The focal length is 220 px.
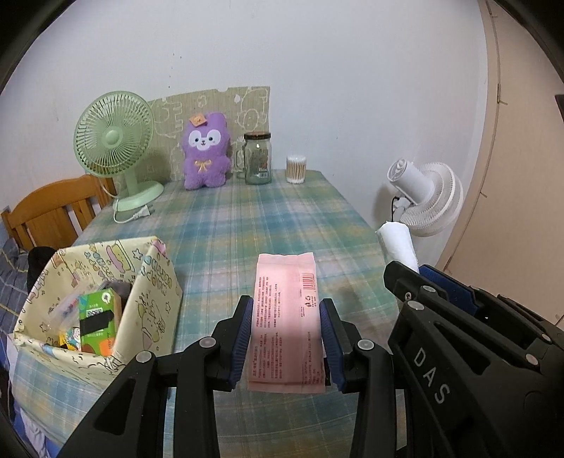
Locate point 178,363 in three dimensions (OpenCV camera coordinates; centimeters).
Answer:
(-4.1, 4.5, 6.8)

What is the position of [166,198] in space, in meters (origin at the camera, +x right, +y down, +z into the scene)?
(-0.317, -0.130, 0.517)

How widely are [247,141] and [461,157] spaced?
101.2cm

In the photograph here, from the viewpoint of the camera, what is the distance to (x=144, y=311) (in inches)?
6.10

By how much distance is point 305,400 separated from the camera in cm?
17.2

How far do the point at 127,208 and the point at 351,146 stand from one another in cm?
73.0

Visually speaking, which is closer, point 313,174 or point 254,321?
point 254,321

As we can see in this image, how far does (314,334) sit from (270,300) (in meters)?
0.03

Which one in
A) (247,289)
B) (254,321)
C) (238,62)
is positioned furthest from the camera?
(238,62)

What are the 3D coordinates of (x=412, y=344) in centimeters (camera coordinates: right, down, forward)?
(4.3, 3.3, 5.8)

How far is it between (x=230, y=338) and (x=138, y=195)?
59.7cm

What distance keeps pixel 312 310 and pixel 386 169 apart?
805mm

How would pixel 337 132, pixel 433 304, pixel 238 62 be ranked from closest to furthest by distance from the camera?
pixel 433 304 < pixel 238 62 < pixel 337 132

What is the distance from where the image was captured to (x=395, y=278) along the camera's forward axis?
11.9cm

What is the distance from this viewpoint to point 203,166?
52.2 centimetres

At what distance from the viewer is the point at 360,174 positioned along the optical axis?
2.425 feet

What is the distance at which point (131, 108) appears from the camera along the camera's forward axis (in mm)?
325

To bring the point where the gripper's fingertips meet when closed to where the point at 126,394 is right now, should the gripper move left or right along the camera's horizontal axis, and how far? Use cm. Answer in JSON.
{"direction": "left", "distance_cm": 5.2}

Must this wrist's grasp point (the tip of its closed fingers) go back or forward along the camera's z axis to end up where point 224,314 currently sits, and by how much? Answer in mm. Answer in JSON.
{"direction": "forward", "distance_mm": 122}

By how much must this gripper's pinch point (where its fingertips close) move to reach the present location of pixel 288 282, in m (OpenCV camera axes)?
(0.003, -0.013, 0.001)

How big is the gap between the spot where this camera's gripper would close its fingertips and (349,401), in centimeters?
14.0

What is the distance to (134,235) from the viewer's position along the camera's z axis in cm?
38.0

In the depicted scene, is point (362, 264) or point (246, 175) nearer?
point (362, 264)

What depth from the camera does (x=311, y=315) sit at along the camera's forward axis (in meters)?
0.12

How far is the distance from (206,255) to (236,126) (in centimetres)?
44.0

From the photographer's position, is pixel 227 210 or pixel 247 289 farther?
pixel 227 210

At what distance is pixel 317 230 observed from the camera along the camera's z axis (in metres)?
0.40
